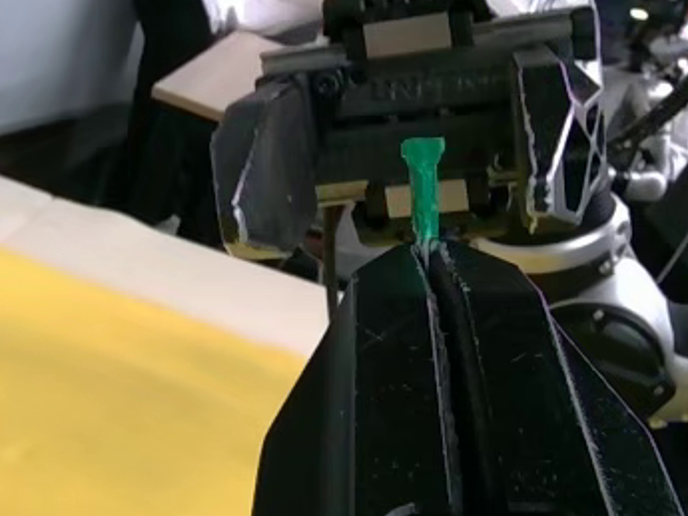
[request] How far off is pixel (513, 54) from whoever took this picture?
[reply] Approx. 173mm
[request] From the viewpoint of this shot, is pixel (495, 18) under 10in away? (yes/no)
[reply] Yes
